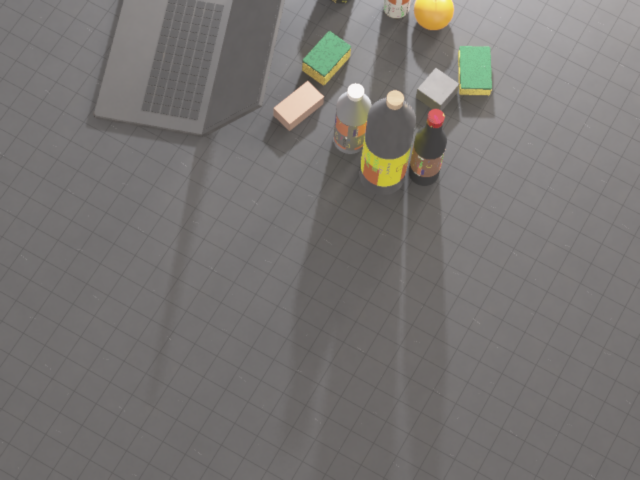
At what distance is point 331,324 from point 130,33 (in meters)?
0.725

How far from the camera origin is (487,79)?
3.248m

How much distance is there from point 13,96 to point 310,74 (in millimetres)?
583

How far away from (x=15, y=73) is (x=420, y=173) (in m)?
0.822

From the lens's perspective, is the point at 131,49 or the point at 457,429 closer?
the point at 457,429

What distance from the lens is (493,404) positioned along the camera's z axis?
118.59 inches

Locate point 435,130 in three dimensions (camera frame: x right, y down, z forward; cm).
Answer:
(21.0, -19.9, 300.1)

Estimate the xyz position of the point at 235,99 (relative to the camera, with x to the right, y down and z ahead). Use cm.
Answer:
(-16.0, -26.6, 312.8)

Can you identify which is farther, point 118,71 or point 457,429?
point 118,71

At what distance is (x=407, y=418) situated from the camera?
2995mm

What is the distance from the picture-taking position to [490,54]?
10.732 feet

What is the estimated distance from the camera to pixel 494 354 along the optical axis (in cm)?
305.1

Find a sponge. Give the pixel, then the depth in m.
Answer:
[326,58], 3.239 m

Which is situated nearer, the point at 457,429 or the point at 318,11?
the point at 457,429

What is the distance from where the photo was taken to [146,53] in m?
3.260

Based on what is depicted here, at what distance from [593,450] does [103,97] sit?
115.2cm

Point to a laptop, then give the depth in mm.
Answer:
[188, 63], 3254 mm

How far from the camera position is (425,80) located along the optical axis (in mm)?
3233

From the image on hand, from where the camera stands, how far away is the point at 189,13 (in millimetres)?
3299
